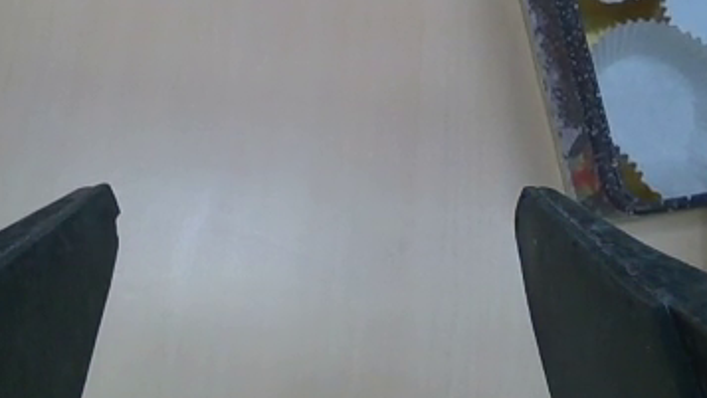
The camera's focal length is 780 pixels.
Report fingertip-to-square gold tin located at (563, 58) range. I need it in cm. -> That's about 22.0 cm.
